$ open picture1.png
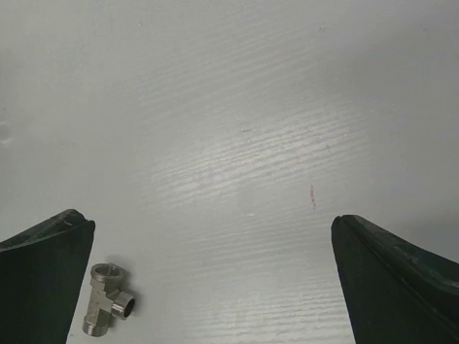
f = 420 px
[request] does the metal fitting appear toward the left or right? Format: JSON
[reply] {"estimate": "left"}
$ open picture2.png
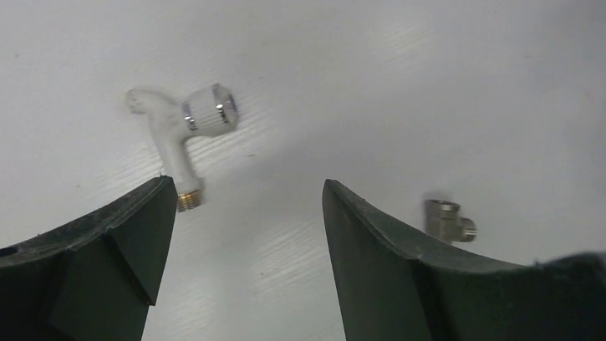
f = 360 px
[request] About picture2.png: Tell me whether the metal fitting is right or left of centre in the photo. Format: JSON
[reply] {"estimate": "right"}
